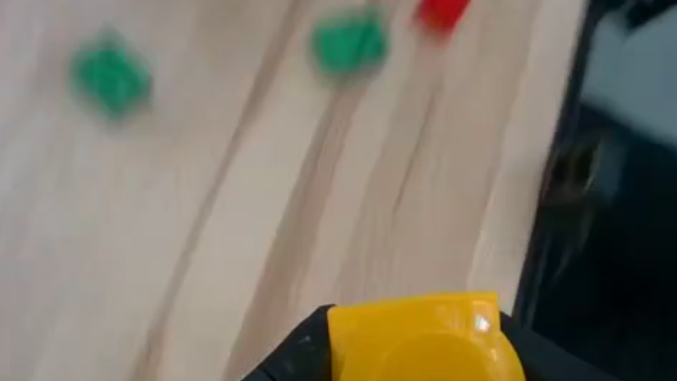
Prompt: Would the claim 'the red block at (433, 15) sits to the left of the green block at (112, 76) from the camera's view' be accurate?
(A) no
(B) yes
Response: A

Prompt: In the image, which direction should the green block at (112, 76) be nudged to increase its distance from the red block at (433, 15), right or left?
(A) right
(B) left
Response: B

